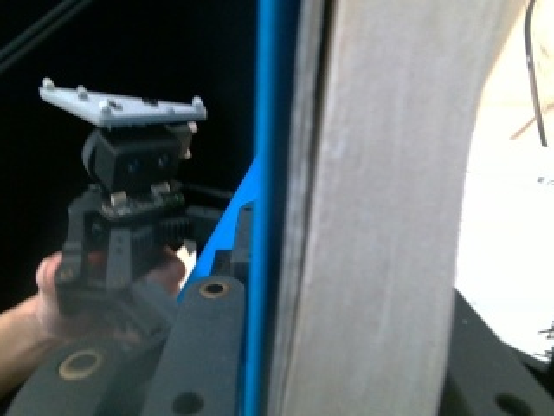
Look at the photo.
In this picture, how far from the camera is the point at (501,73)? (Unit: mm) 402 mm
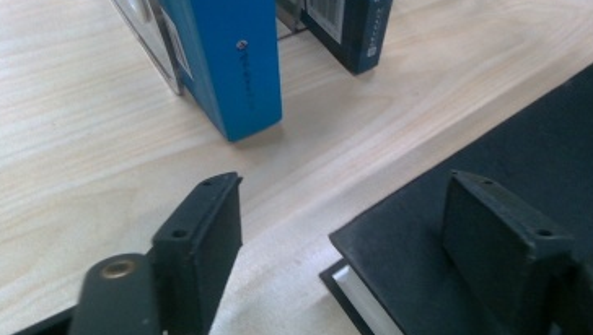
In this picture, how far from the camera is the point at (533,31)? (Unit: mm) 234 mm
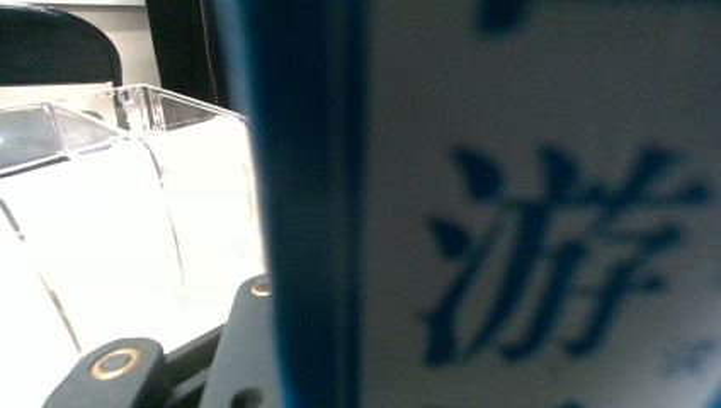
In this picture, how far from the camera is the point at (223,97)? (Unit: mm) 1539 mm
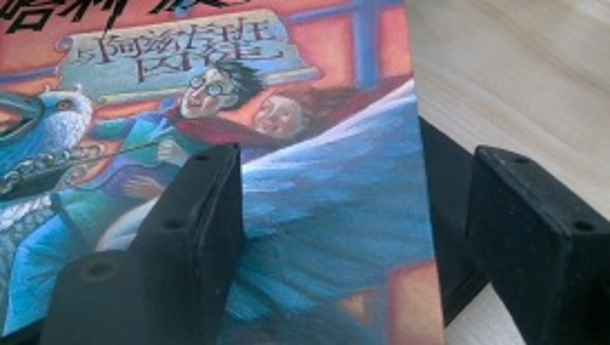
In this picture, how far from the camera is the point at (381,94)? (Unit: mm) 105 mm
